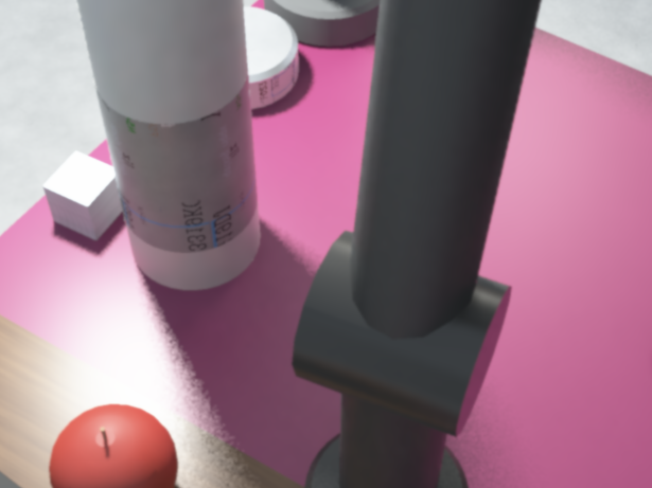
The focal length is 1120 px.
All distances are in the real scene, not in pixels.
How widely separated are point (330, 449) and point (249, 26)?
0.363 metres

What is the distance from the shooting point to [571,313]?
727 mm

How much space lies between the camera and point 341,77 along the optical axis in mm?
866

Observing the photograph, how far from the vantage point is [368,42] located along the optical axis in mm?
891

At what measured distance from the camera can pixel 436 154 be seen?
388 mm

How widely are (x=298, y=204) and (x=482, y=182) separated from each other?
0.390 metres

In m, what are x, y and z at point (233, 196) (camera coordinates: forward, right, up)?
(0.686, -0.057, 0.029)

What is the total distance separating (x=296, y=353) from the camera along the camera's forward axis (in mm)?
472

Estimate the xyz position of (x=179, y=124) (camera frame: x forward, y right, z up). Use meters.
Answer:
(0.618, -0.081, 0.066)

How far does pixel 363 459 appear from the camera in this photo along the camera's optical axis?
537 millimetres

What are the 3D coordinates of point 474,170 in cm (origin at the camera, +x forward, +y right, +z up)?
(39.6, 5.3, 2.6)

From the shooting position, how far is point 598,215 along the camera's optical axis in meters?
0.780

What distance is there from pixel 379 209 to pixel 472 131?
53 millimetres

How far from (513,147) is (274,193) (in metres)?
0.181

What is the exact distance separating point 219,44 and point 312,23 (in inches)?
11.27

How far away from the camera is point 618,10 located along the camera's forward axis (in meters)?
2.050

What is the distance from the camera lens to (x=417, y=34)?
36.1 centimetres
